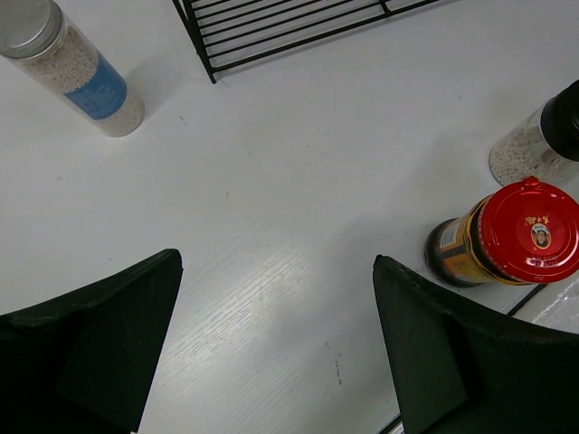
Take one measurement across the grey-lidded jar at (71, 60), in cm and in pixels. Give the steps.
True size ≈ 5.7 cm
Opposite edges: (48, 91), (88, 39)
Apparent size = √((88 - 48)² + (91 - 39)²) = 66 px
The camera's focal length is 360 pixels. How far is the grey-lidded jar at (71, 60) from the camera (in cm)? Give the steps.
Distance = focal length · true size / apparent size = 360 · 5.7 / 66 = 31.1 cm
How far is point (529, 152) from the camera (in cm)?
30.6
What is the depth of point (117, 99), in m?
0.355
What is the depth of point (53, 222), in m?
0.383
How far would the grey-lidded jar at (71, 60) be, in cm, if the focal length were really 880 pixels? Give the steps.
Distance = focal length · true size / apparent size = 880 · 5.7 / 66 = 76.0 cm
